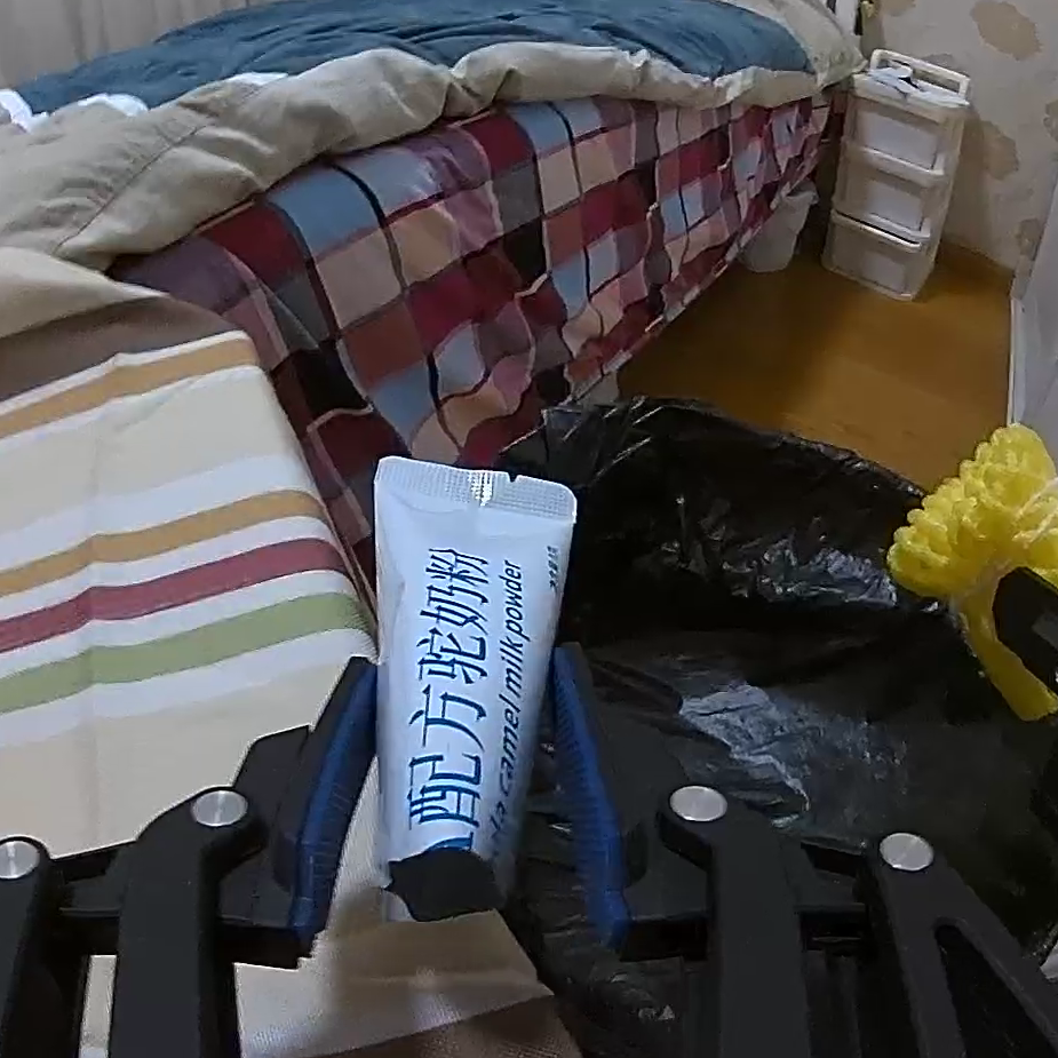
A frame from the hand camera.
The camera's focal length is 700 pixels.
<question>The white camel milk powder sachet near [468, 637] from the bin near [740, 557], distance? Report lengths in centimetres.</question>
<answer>The vector from the white camel milk powder sachet to the bin has a length of 24cm.</answer>
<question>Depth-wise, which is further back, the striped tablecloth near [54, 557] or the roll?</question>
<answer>Checking the striped tablecloth against the roll, the farther from the camera turns out to be the striped tablecloth.</answer>
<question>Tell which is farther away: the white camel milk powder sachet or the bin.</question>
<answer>Measured from the camera, the farther of the white camel milk powder sachet and the bin is the bin.</answer>
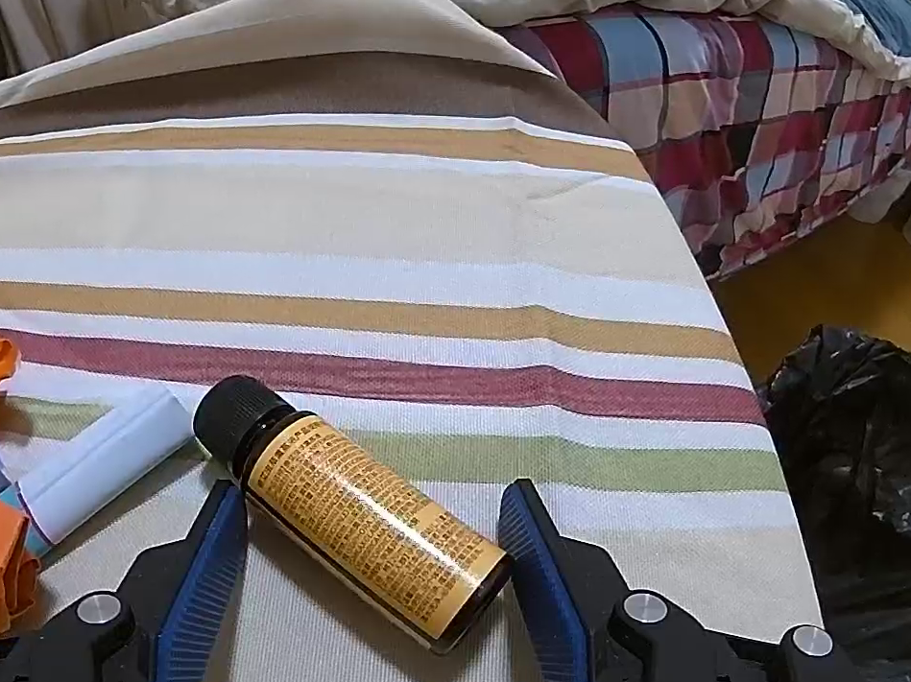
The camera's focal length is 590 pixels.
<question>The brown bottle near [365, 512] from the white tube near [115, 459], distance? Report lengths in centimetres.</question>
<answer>The vector from the brown bottle to the white tube has a length of 6cm.</answer>
